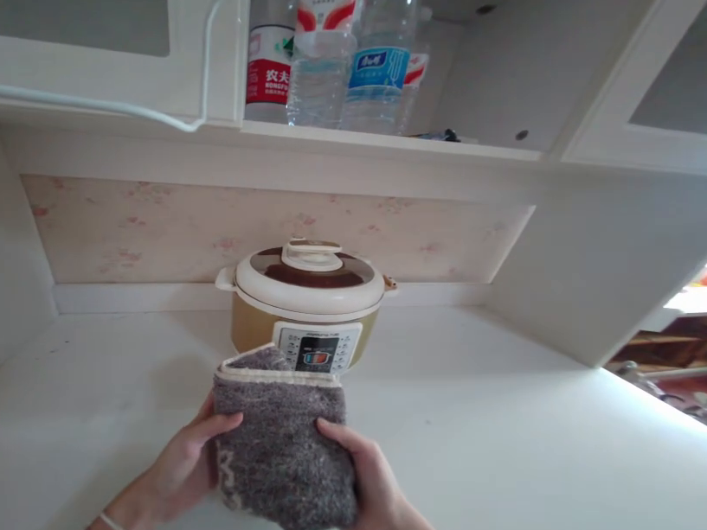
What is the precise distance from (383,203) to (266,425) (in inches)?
24.09

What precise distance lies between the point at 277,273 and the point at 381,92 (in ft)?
1.093

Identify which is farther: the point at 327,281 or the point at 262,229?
the point at 262,229

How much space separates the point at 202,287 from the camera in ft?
2.151

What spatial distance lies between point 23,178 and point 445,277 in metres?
1.083

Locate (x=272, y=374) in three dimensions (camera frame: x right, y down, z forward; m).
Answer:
(-0.096, 0.173, 0.318)

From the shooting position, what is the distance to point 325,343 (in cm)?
41.2

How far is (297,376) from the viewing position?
1.102ft

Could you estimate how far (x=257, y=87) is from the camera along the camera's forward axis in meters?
0.270

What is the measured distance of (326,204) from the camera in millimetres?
630

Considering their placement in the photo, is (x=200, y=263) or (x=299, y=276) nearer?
(x=299, y=276)

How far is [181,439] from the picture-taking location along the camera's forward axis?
0.834ft

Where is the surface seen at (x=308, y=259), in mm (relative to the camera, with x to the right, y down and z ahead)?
(-79, -13, 473)

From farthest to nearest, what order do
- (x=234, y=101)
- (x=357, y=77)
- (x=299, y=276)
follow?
(x=299, y=276) > (x=357, y=77) > (x=234, y=101)

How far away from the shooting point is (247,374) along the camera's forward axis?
0.993 ft

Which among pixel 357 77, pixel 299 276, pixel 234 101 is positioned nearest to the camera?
pixel 234 101

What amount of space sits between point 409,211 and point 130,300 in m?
0.776

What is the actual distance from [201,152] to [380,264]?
1.934 feet

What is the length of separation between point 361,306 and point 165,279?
0.504 metres

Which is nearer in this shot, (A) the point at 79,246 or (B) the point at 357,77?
(B) the point at 357,77

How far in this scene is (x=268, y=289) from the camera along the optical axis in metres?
0.385

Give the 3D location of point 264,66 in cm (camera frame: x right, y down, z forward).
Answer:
(-9.3, -28.6, 26.0)

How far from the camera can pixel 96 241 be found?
1.515 ft
